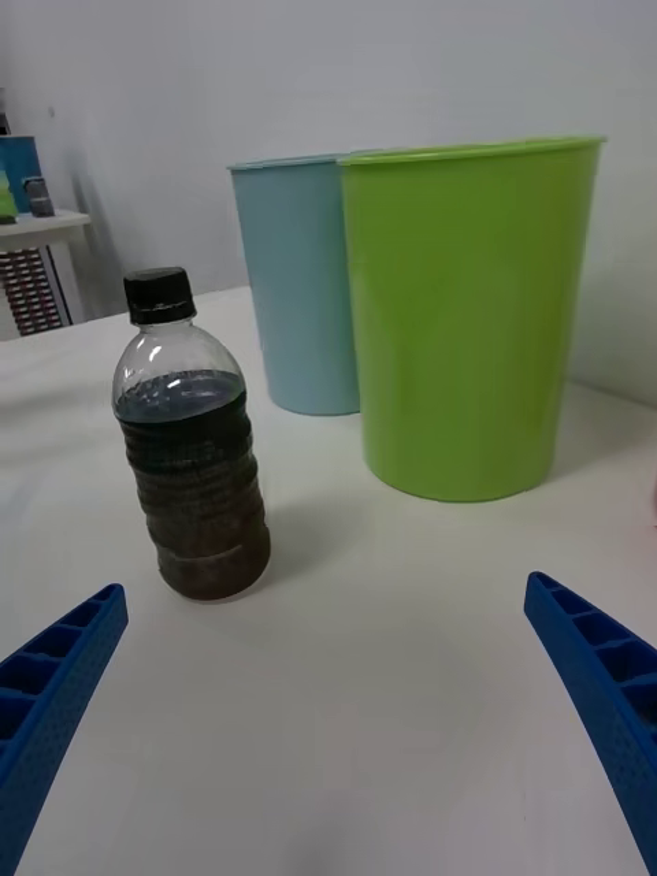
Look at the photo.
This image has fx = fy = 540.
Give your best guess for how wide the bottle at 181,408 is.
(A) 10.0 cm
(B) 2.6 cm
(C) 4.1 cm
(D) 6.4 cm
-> (D)
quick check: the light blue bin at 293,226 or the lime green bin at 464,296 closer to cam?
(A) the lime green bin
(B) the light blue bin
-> (A)
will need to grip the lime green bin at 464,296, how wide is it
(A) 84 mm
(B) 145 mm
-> (B)
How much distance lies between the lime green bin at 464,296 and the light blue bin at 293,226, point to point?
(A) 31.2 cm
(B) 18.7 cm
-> (B)
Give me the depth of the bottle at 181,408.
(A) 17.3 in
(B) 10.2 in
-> (B)
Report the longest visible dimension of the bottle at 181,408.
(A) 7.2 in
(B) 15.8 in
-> (A)
